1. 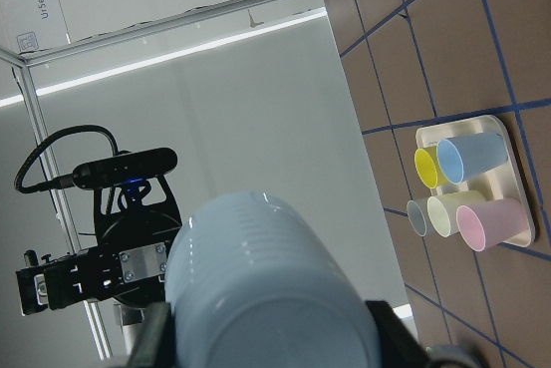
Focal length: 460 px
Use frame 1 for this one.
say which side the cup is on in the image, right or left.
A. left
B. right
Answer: B. right
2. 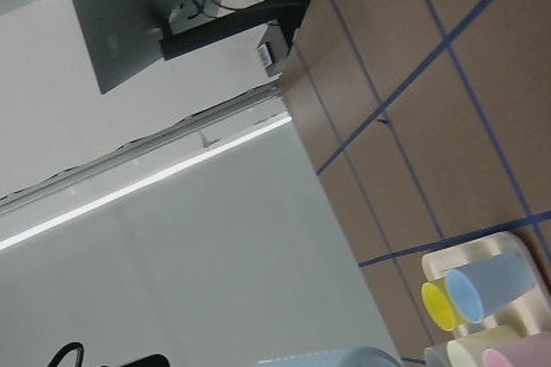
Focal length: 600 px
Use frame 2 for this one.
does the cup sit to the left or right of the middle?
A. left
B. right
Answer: B. right
